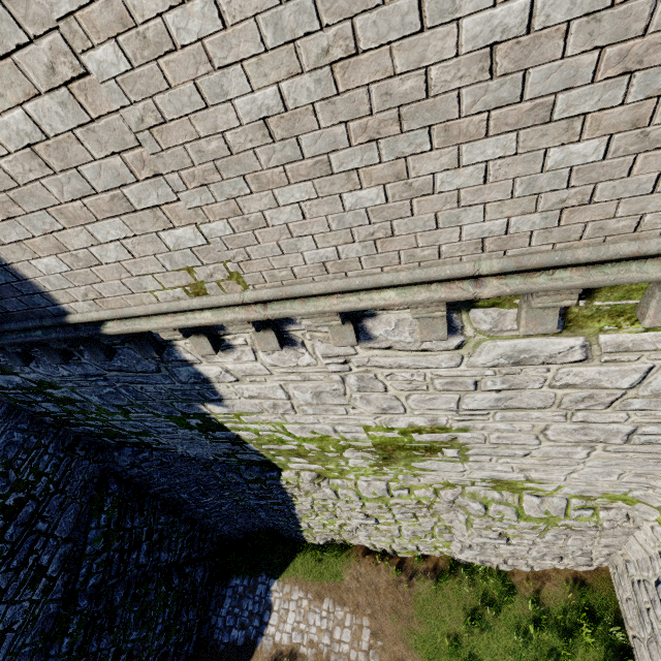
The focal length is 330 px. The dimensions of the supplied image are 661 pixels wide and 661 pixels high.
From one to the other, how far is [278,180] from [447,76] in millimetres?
1049

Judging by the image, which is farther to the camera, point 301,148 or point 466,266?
point 466,266

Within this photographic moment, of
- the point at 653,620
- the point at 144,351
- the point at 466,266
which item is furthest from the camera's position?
the point at 653,620

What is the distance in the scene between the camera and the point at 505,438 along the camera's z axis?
19.1ft

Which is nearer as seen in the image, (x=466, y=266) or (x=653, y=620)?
(x=466, y=266)

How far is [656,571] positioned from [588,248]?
10.6 m

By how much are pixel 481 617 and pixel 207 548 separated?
1014cm

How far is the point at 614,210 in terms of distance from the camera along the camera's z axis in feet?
6.30

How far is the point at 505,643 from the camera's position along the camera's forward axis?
1006cm

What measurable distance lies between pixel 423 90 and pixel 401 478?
8.94 metres

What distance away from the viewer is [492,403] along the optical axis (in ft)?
16.1

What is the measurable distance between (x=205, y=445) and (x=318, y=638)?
8490 mm

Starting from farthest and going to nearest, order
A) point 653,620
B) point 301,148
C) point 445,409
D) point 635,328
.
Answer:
point 653,620
point 445,409
point 635,328
point 301,148

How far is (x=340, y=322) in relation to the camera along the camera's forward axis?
3.33 metres

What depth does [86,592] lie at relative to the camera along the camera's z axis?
9.74 meters

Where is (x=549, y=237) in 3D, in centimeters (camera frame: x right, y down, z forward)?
(140, -60, 211)

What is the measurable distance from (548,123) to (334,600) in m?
15.0

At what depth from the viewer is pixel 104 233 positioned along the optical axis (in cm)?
264

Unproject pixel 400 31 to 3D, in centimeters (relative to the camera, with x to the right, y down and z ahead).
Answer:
(30, -131, 144)

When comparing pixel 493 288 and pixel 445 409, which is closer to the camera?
pixel 493 288

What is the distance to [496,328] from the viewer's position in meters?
3.61

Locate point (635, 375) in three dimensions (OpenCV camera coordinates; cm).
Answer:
(361, 53, 390)

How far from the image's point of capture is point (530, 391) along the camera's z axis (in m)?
4.52
